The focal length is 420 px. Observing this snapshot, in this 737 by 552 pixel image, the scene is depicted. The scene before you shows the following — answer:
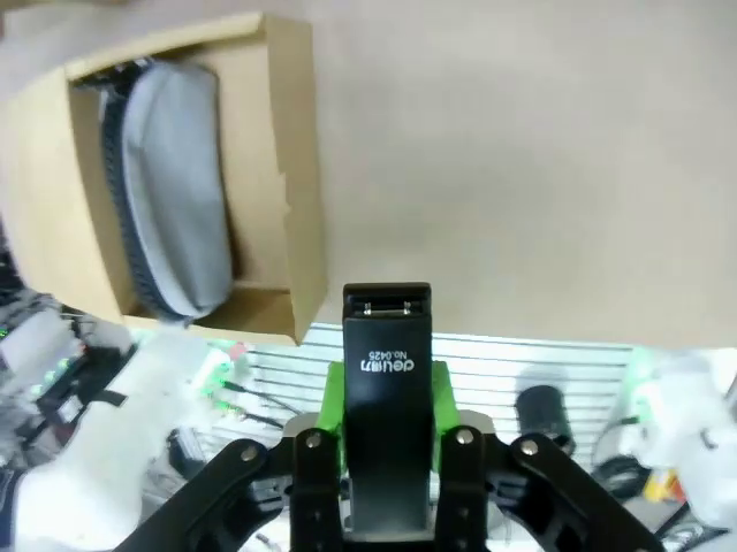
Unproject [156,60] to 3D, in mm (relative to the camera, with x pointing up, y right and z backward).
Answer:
(168, -160, -251)

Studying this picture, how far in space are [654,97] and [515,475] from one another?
31.7 centimetres

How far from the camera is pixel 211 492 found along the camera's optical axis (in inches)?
3.42

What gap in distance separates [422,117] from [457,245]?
111mm

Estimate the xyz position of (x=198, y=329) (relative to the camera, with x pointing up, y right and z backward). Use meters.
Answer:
(-0.039, -0.146, -0.333)

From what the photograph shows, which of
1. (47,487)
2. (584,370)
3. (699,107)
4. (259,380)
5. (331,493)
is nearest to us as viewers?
(331,493)

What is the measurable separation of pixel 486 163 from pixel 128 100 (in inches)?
10.80

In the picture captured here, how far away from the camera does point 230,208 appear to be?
365 mm

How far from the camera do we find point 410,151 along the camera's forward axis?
0.316 m

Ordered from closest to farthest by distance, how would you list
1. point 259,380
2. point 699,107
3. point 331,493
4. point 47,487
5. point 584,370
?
point 331,493 < point 699,107 < point 47,487 < point 584,370 < point 259,380

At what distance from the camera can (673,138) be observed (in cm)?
26.3

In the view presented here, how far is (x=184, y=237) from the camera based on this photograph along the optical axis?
0.997 ft

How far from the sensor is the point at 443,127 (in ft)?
0.991

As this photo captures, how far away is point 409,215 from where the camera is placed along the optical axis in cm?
34.1

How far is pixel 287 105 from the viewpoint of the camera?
0.847 ft

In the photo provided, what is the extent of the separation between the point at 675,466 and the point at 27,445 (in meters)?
3.137

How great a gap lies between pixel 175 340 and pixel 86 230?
325mm

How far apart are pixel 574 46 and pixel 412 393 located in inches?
11.30

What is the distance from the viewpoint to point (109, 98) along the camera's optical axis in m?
0.245

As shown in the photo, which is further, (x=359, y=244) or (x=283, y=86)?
(x=359, y=244)

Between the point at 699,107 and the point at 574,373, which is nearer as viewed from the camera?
the point at 699,107

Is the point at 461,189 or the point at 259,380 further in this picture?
the point at 259,380

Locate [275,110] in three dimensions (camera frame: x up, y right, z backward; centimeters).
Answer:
(10.9, -5.9, -24.3)
